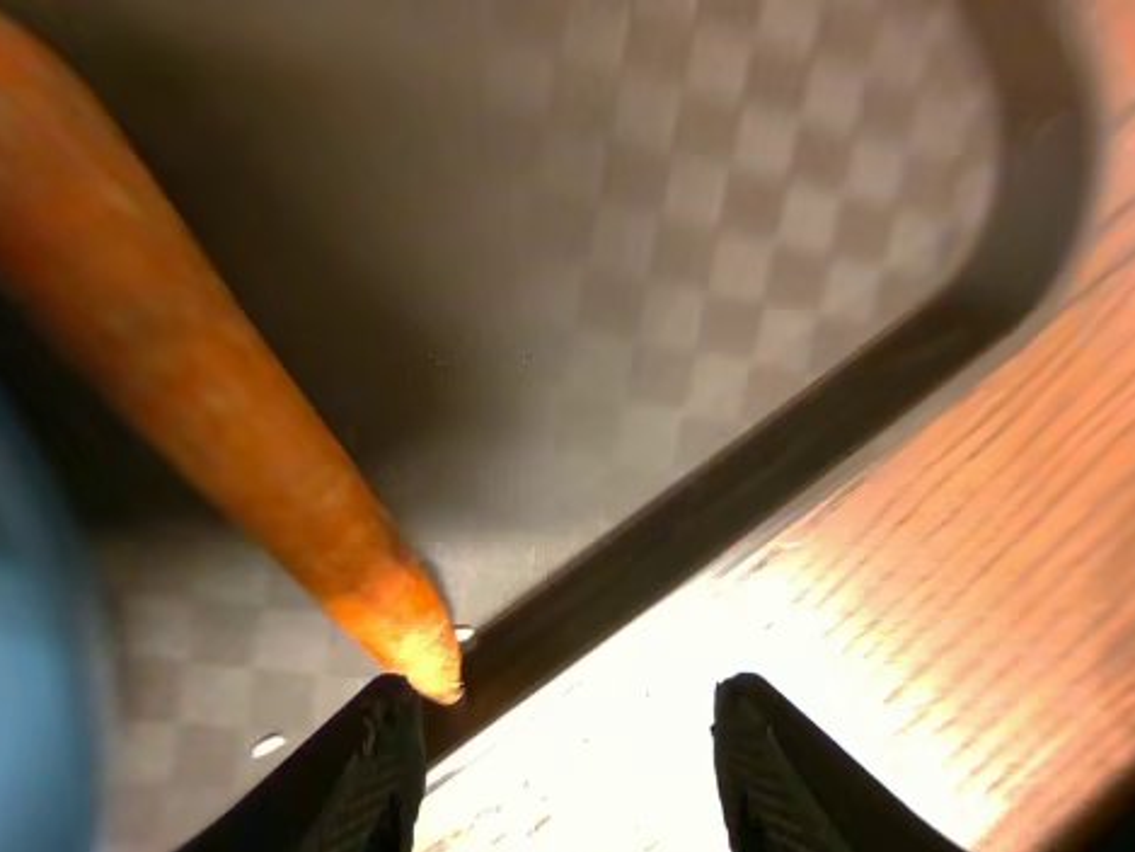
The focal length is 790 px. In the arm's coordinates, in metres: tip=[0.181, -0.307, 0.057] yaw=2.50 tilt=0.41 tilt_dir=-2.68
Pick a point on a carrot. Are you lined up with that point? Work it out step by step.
Carrot: pixel (3, 134)
Spot straight below the gripper: (493, 579)
Offset right in the image ≈ -0.072 m
Offset up in the image ≈ 0.073 m
Image right, in the arm's axes = (cos(yaw), sin(yaw)) = (cos(2.50), sin(2.50)) = (-0.801, 0.598)
Image up, in the arm's axes = (-sin(yaw), cos(yaw)) = (-0.598, -0.801)
Move = offset right · image right + offset up · image up = -0.072 · (-0.801, 0.598) + 0.073 · (-0.598, -0.801) = (0.014, -0.102) m
New position = tip + move = (0.181, -0.307) + (0.014, -0.102) = (0.195, -0.409) m
Length of the move = √(0.014² + (-0.102)²) = 0.103 m
Lined up (within 0.02 m)? 0.103 ≥ 0.02, so no
